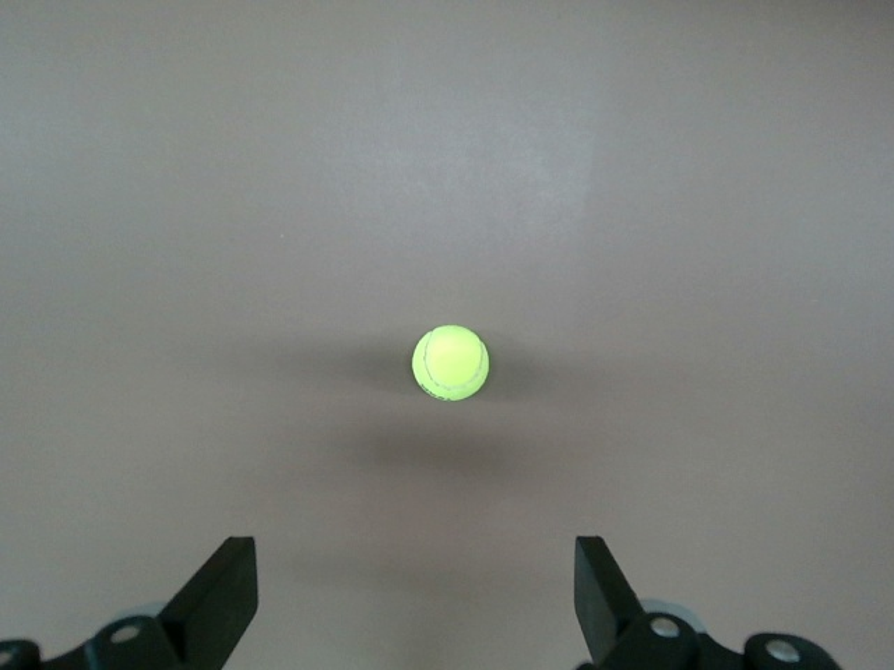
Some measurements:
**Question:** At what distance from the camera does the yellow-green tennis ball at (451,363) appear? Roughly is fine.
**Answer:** approx. 46 centimetres

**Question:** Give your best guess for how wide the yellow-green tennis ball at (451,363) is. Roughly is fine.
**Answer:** approx. 7 centimetres

